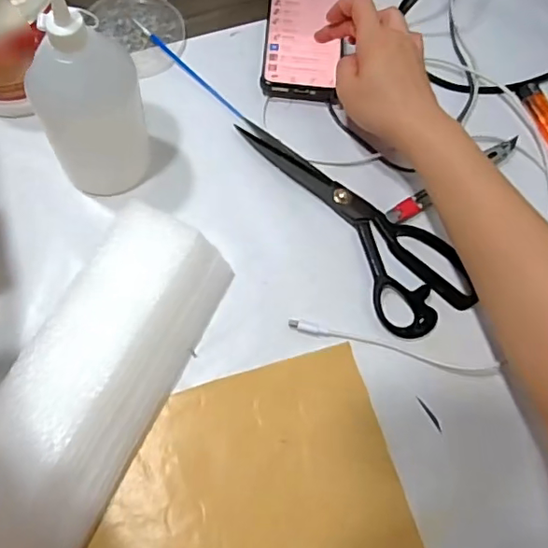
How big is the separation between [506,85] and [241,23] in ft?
0.883

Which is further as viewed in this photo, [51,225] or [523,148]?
[523,148]

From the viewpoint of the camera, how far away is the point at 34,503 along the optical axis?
1.109 ft

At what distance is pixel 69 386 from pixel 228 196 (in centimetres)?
19.9

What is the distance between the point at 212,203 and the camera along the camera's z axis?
455mm

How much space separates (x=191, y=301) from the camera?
41.0 cm

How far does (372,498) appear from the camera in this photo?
1.339 feet

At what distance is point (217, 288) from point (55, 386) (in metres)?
0.140

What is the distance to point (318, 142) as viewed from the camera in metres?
0.486

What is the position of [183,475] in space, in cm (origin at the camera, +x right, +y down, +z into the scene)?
(-6.6, 14.0, 39.7)

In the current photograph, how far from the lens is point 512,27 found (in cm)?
55.4

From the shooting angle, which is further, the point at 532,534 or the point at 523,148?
the point at 523,148

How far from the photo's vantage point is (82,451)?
355 millimetres

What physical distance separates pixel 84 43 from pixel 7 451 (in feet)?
0.850

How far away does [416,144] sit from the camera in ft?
1.357

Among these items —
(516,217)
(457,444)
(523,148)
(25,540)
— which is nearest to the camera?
(25,540)

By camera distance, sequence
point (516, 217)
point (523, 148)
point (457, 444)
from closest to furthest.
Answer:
point (516, 217) → point (457, 444) → point (523, 148)

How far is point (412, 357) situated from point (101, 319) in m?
0.241

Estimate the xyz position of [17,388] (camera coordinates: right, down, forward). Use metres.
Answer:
(-0.167, 0.073, 0.347)

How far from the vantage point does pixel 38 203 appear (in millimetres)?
451

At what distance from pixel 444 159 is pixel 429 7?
255 millimetres

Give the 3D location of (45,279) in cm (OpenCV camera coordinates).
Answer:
(-19.1, 0.3, 43.5)

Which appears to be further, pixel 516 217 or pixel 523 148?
pixel 523 148
